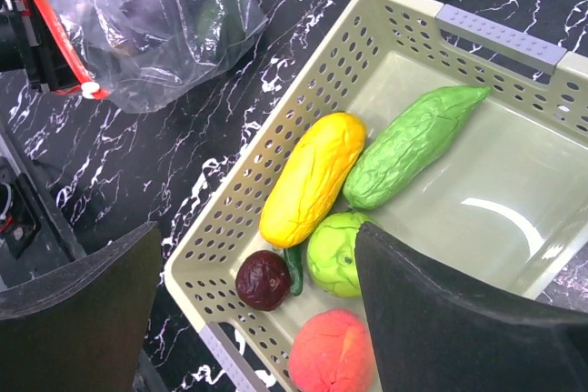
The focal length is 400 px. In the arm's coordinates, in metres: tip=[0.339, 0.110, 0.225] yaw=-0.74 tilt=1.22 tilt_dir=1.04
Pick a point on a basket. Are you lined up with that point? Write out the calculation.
Basket: pixel (503, 207)
Where the gripper would land if it went straight down: (384, 263)
Gap right in the image: about 0.091 m
Gap up in the image: about 0.035 m
Image right, in the arm's axes = (cos(yaw), sin(yaw)) = (cos(-0.74), sin(-0.74)) = (0.738, -0.674)
Image up, in the arm's axes = (-sin(yaw), cos(yaw)) = (0.674, 0.738)
Move = gap right * image right + gap up * image up = 0.091 * (0.738, -0.674) + 0.035 * (0.674, 0.738) = (0.091, -0.036) m
Goal = tip + move = (0.339, 0.110) + (0.091, -0.036) = (0.430, 0.074) m
Distance to move = sqrt(0.091^2 + (-0.036)^2) = 0.098 m
Lined up (within 0.02 m)? 0.098 >= 0.02, so no
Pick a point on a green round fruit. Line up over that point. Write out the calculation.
Green round fruit: pixel (333, 268)
Where the gripper would land if it went straight down: (384, 263)
Gap right in the image: about -0.022 m
Gap up in the image: about -0.007 m
Image right, in the arm's axes = (cos(yaw), sin(yaw)) = (cos(-0.74), sin(-0.74)) = (0.738, -0.674)
Image up, in the arm's axes = (-sin(yaw), cos(yaw)) = (0.674, 0.738)
Move = gap right * image right + gap up * image up = -0.022 * (0.738, -0.674) + (-0.007) * (0.674, 0.738) = (-0.021, 0.010) m
Goal = tip + move = (0.339, 0.110) + (-0.021, 0.010) = (0.318, 0.120) m
Distance to move = sqrt((-0.021)^2 + 0.010^2) = 0.023 m
Lined up already (within 0.02 m)? 0.023 >= 0.02, so no
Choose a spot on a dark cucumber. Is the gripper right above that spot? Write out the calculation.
Dark cucumber: pixel (292, 253)
Where the gripper would land if it went straight down: (384, 263)
Gap right in the image: about -0.071 m
Gap up in the image: about 0.010 m
Image right, in the arm's axes = (cos(yaw), sin(yaw)) = (cos(-0.74), sin(-0.74)) = (0.738, -0.674)
Image up, in the arm's axes = (-sin(yaw), cos(yaw)) = (0.674, 0.738)
Move = gap right * image right + gap up * image up = -0.071 * (0.738, -0.674) + 0.010 * (0.674, 0.738) = (-0.046, 0.055) m
Goal = tip + move = (0.339, 0.110) + (-0.046, 0.055) = (0.293, 0.165) m
Distance to move = sqrt((-0.046)^2 + 0.055^2) = 0.072 m
Lined up (within 0.02 m)? 0.072 >= 0.02, so no
